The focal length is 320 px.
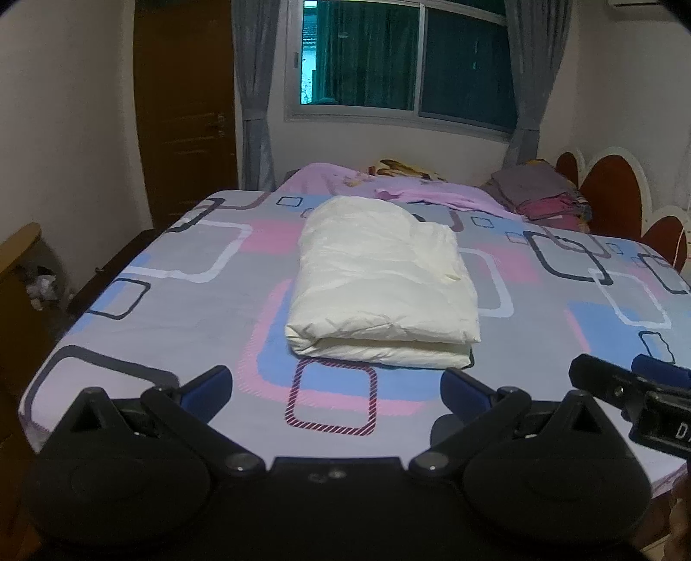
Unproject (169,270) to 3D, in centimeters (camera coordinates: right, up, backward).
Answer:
(-32.9, 4.4, -55.7)

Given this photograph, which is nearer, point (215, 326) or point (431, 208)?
point (215, 326)

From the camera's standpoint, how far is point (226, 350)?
1.385 feet

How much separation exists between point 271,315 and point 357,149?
1.850 meters

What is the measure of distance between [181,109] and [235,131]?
0.473 m

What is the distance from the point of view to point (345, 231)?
1.634 ft

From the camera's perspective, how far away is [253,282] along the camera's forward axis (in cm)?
55.4

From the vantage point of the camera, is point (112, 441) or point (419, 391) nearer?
point (112, 441)

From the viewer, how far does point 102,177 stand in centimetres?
173.6

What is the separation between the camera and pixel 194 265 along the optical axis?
22.83 inches

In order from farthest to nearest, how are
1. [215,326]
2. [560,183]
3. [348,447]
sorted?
1. [560,183]
2. [215,326]
3. [348,447]

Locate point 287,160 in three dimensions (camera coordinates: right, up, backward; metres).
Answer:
(-0.363, 0.919, -2.072)

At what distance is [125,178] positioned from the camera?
6.579ft

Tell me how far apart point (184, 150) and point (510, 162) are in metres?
2.359

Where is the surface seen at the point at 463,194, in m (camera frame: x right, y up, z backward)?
(0.454, 0.362, -1.083)

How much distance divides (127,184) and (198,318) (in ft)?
7.647

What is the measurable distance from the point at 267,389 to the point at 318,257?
7.71 inches

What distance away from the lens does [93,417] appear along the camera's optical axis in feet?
0.231

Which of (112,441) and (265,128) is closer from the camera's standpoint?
(112,441)

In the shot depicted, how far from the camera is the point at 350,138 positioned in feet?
6.516

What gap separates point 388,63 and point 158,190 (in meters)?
1.960

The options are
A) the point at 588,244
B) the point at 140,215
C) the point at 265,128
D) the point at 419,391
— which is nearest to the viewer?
the point at 419,391

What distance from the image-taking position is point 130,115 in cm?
179.6
